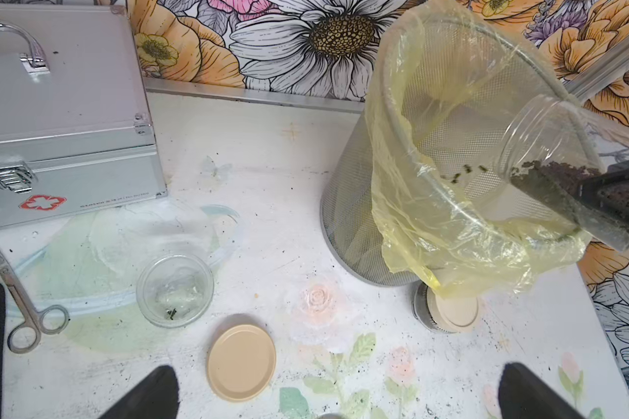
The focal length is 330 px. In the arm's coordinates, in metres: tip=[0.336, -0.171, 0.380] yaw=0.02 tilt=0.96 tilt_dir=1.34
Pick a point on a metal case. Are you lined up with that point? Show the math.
Metal case: at (9, 116)
Going straight down, the gripper lands at: (246, 374)
Gap right in the image ≈ -0.236 m
Gap up in the image ≈ 0.195 m
Image right, in the arm's axes = (cos(yaw), sin(yaw)) = (cos(0.02), sin(0.02)) = (1.000, 0.020)
Image up, in the arm's axes = (-sin(yaw), cos(yaw)) = (-0.020, 1.000)
Move = gap right × image right + gap up × image up = -0.236 × (1.000, 0.020) + 0.195 × (-0.020, 1.000) = (-0.240, 0.190) m
New position = tip + move = (0.336, -0.171) + (-0.240, 0.190) = (0.096, 0.019) m
Length of the move = √((-0.240)² + 0.190²) = 0.306 m
Lined up (within 0.02 m)? 0.306 ≥ 0.02, so no
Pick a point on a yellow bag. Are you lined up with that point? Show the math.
Yellow bag: at (419, 240)
Going straight down, the gripper lands at: (246, 374)
Gap right in the image ≈ 0.121 m
Gap up in the image ≈ 0.101 m
Image right, in the arm's axes = (cos(yaw), sin(yaw)) = (cos(0.02), sin(0.02)) = (1.000, 0.020)
Image up, in the arm's axes = (-sin(yaw), cos(yaw)) = (-0.020, 1.000)
Move = gap right × image right + gap up × image up = 0.121 × (1.000, 0.020) + 0.101 × (-0.020, 1.000) = (0.119, 0.103) m
New position = tip + move = (0.336, -0.171) + (0.119, 0.103) = (0.455, -0.068) m
Length of the move = √(0.119² + 0.103²) = 0.157 m
Lined up (within 0.02 m)? 0.157 ≥ 0.02, so no
